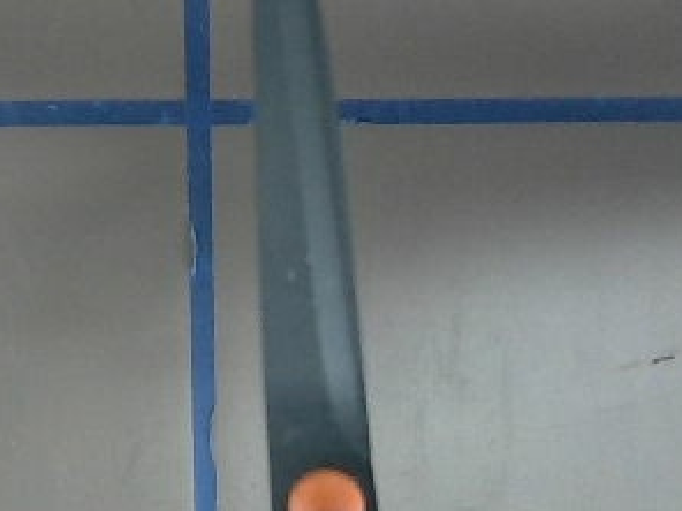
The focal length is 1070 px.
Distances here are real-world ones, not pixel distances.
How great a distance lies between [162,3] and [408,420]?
0.641 ft

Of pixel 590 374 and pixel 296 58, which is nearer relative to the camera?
pixel 296 58

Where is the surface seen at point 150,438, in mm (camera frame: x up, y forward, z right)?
(-76, 436, -79)

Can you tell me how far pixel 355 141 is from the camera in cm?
43.6

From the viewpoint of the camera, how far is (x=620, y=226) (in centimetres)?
45.0

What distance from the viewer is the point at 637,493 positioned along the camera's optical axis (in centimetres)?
46.0

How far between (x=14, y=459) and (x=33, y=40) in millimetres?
170

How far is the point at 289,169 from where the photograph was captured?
0.14 metres

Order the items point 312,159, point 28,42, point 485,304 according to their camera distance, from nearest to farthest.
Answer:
point 312,159, point 28,42, point 485,304

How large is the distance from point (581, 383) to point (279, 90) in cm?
33.3

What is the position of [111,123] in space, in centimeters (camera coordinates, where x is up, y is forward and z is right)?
(5.3, 42.4, -9.1)

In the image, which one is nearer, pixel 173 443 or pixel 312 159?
pixel 312 159

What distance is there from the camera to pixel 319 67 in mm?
149

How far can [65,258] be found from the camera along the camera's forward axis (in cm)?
42.6

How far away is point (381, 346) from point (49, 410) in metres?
0.14

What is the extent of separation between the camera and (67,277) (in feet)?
1.40

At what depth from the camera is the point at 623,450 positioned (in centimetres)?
45.8

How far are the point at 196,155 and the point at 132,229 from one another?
39mm

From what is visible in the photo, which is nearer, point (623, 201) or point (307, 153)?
point (307, 153)

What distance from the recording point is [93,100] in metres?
0.42

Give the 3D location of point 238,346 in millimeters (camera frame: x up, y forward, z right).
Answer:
(-37, 436, -42)

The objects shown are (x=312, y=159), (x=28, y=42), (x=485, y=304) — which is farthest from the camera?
(x=485, y=304)

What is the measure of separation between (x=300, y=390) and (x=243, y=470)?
0.31 m
